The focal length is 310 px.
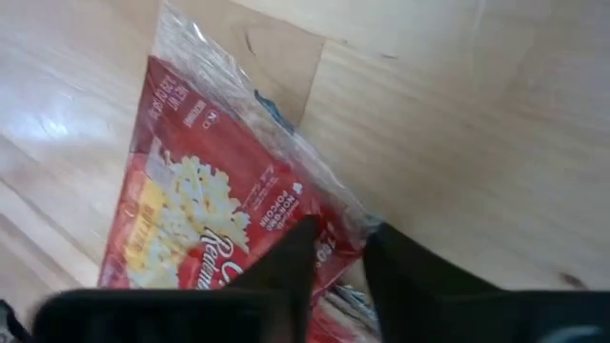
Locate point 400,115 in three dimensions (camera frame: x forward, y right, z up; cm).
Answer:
(8.2, 2.5, 1.6)

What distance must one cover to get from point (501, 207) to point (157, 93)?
11.5cm

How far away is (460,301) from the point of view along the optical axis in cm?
4.8

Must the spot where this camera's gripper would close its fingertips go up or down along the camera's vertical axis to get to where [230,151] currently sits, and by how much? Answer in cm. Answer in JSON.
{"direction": "up", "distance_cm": 2.6}

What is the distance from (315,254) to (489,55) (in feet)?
0.219

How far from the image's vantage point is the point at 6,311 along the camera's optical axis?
351mm

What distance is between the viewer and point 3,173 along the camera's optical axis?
0.728ft

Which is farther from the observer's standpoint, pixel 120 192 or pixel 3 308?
pixel 3 308

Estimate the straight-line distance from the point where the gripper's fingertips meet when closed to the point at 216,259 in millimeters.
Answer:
49

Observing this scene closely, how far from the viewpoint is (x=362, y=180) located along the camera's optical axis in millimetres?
93

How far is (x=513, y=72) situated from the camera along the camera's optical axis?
68 millimetres

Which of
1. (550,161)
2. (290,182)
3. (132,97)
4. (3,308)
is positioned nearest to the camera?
(550,161)

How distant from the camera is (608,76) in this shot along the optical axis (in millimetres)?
61

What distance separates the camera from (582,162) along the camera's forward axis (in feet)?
0.220

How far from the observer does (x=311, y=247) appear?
81 mm

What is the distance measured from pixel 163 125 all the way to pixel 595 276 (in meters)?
0.136

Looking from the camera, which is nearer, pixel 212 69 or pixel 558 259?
pixel 558 259

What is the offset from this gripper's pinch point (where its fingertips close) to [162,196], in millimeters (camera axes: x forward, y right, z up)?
(16, -69, 9)

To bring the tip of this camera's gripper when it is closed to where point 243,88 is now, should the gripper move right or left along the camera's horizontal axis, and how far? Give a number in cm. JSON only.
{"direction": "left", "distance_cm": 3.0}

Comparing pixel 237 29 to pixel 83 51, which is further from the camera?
pixel 83 51

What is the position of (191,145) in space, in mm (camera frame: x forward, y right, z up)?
(110, -41, 10)

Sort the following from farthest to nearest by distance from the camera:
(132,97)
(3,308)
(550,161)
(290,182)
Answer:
1. (3,308)
2. (132,97)
3. (290,182)
4. (550,161)

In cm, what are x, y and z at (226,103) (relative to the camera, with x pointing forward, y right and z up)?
(10.0, -2.6, 2.3)

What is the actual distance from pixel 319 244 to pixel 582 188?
67mm

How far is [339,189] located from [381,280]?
0.028 m

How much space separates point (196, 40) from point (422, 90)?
72 millimetres

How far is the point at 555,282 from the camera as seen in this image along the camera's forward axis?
0.077m
